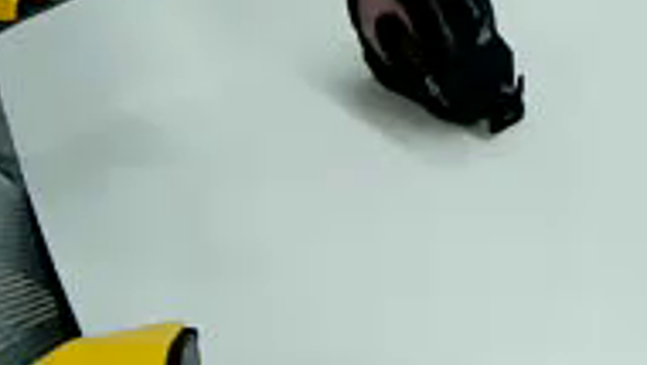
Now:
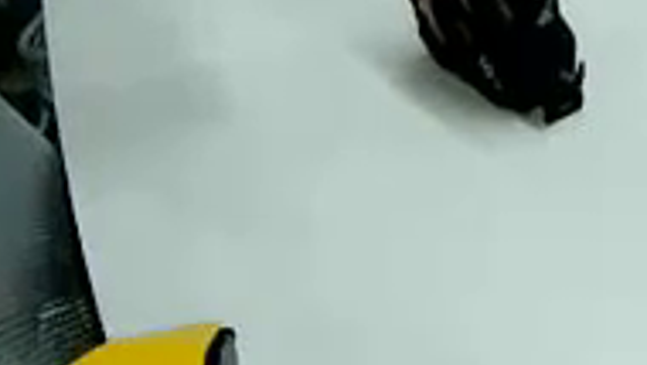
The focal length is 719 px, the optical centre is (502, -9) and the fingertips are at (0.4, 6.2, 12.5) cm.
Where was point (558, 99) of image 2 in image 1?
[501, 110]
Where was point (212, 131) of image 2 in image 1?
[171, 162]
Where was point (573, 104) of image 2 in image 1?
[516, 114]
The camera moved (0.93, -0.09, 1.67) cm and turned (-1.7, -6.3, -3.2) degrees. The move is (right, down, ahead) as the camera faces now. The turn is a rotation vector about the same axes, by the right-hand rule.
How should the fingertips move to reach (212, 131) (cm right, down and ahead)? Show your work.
Same point in image 1: (171, 162)
Lens distortion: too large to triangulate
Depth by eye: about 34.0 cm
Right of the camera: about -14.7 cm
Down from the camera: about 7.1 cm
From the fingertips = (right, down, depth) - fingertips = (-14.7, 7.1, 34.0) - (0.4, 6.2, 12.5) = (-15.1, 0.9, 21.5) cm
If I closed now, would that point be between the fingertips? no
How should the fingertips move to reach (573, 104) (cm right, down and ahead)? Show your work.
Same point in image 1: (516, 114)
Lens distortion: small
Corrected for the turn = (516, 114) rotated by (1.7, 6.3, 3.2) degrees = (589, 96)
Shift in x = 589 - 573 = 16 px
Pixels from centre = 589 - 502 = 87 px
Depth = (focal length * move right - pixels from centre * move ahead) / shift = (719 * 0.93 - 87 * 1.67) / 16 = (668.67 - 145.29) / 16 = 523.38 / 16 = 32.7 cm
Right of the camera = (x - centre x) * depth / focal length = (573 - 502) * 32.7 / 719 = 3.2 cm
Down from the camera = (y - centre y) * depth / focal length = (104 - (-9)) * 32.7 / 719 = 5.1 cm
From the fingertips = (right, down, depth) - fingertips = (3.2, 5.1, 32.7) - (0.4, 6.2, 12.5) = (2.8, -1.1, 20.2) cm
If I closed now, would that point be between the fingertips? no
